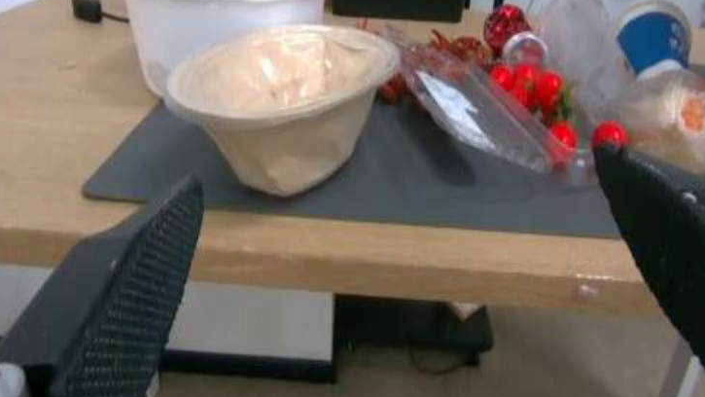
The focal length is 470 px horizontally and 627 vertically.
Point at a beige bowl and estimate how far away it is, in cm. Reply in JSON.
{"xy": [302, 78], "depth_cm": 40.6}
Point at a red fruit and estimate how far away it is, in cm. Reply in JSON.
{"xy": [561, 141], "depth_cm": 38.1}
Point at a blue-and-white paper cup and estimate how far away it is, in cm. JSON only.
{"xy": [652, 32], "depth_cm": 49.1}
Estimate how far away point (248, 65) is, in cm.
38.2
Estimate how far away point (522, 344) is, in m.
1.27
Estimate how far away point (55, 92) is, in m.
0.46
